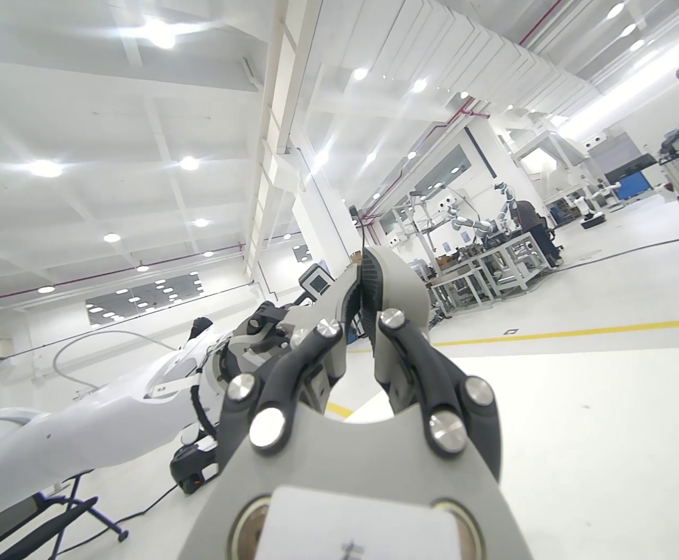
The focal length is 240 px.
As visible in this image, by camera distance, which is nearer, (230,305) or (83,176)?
(83,176)

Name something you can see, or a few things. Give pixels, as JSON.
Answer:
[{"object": "zip tie", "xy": [364, 233]}]

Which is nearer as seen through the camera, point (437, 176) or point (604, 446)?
point (604, 446)

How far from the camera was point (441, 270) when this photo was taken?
428.4 cm

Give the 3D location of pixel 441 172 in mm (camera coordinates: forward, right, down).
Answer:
(6344, 2190, -2411)

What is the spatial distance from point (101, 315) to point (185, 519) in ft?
18.91

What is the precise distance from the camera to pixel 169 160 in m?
3.58

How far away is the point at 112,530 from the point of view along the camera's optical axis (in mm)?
2040

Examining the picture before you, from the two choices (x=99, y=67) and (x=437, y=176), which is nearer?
(x=99, y=67)

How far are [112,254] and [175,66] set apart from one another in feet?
13.90

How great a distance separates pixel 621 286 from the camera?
2.31m

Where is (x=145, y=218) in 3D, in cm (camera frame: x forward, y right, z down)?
(445.1, -403.0, -81.6)

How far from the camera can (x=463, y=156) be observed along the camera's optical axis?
235.41 inches

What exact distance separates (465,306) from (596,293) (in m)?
1.89

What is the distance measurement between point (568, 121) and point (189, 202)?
859.7 centimetres

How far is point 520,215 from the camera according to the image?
3.93 m

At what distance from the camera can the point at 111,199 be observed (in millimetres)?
3802

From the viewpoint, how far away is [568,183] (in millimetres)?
5202
